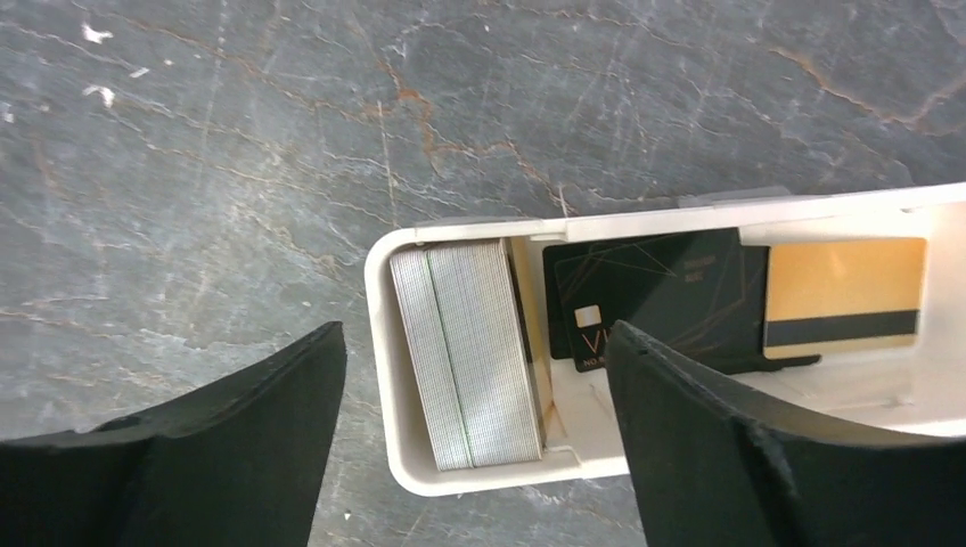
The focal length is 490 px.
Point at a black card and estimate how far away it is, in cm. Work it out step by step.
Position in the image: (672, 282)
Edges: (561, 317), (763, 298)
Span in pixels = √((763 − 561)² + (317 − 298)²) = 203 px
Actual span ≈ 9.7 cm
Distance from the camera = focal length × actual span / span in pixels = 490 × 9.7 / 203 = 23.4 cm
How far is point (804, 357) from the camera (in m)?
0.238
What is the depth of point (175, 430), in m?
0.070
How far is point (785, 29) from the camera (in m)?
0.223
